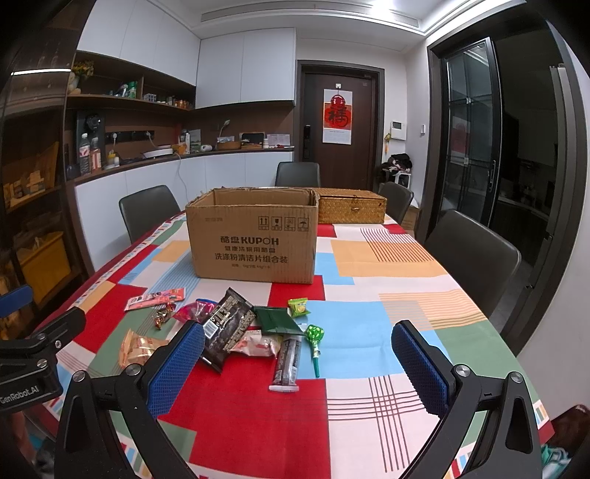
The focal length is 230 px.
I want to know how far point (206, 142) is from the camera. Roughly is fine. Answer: Its depth is about 2203 mm.
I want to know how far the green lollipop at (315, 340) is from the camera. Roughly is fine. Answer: Roughly 281 mm.
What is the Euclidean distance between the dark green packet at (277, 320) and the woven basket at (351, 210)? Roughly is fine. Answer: Just about 536 mm.
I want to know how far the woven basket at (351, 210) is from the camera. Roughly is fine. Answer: Approximately 735 mm.
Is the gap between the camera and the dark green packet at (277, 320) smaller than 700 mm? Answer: yes
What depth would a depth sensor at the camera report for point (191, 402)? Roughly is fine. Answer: Close to 194 mm.
